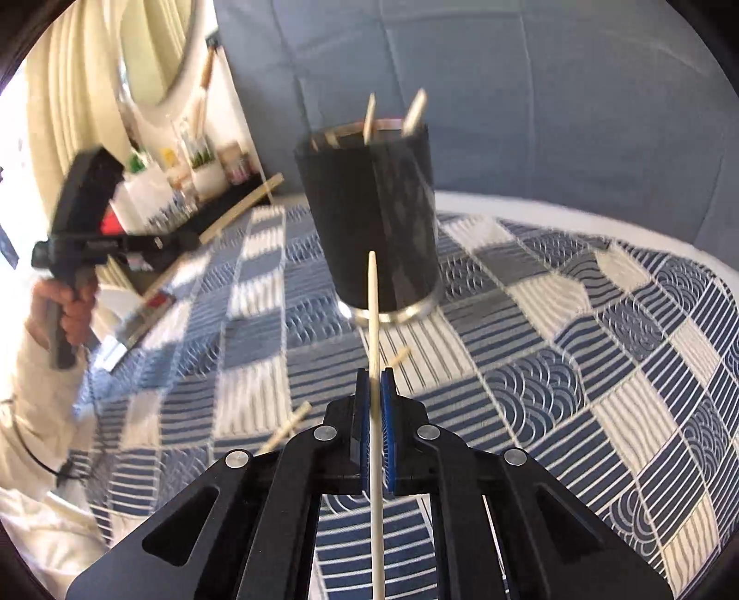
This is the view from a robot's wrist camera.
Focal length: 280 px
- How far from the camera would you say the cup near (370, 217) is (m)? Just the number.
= 0.191
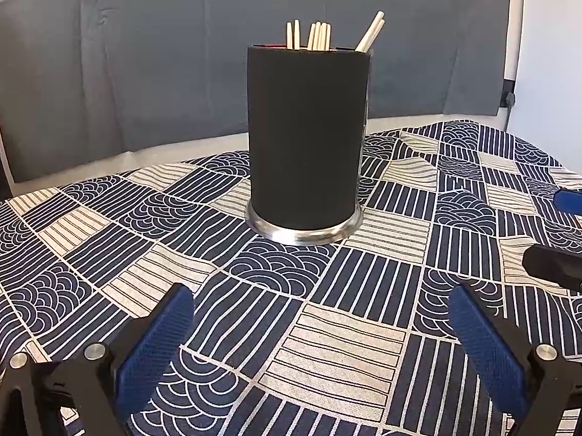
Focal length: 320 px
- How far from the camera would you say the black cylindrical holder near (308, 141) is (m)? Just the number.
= 0.236
